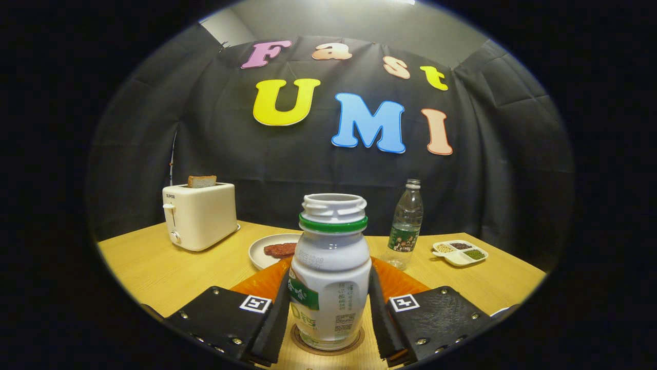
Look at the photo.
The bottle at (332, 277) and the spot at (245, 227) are 48.7 cm apart.
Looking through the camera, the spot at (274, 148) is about 62.1 cm away.
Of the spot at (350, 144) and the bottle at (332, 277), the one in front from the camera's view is the bottle at (332, 277).
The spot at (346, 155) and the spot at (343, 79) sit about 44.9 cm from each other.
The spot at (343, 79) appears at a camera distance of 63.5 cm.
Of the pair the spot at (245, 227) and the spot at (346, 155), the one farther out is the spot at (346, 155).
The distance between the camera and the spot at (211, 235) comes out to 29.7 cm.
